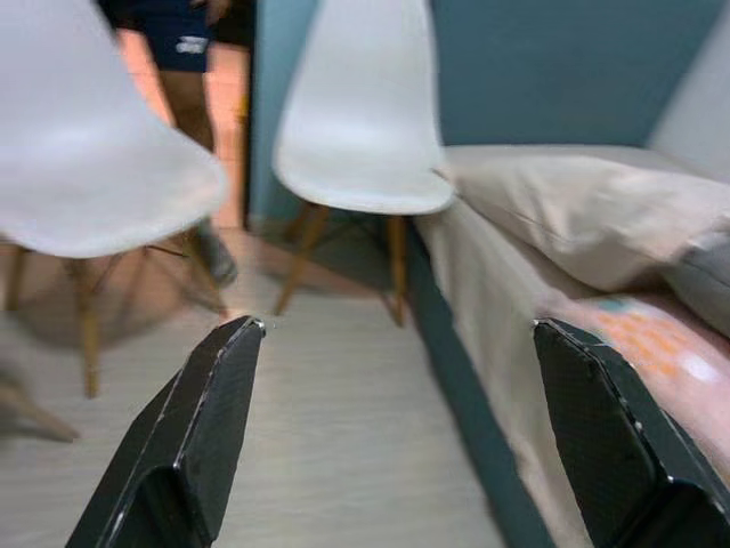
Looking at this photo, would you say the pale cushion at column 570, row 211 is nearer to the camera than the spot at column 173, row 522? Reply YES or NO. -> NO.
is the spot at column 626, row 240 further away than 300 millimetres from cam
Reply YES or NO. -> YES.
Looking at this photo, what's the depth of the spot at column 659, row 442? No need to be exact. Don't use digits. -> Sixty-nine millimetres.
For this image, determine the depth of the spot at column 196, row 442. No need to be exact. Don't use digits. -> Seventy-one millimetres.
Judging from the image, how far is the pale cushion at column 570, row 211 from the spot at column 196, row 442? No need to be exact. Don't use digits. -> Eight hundred nineteen millimetres.
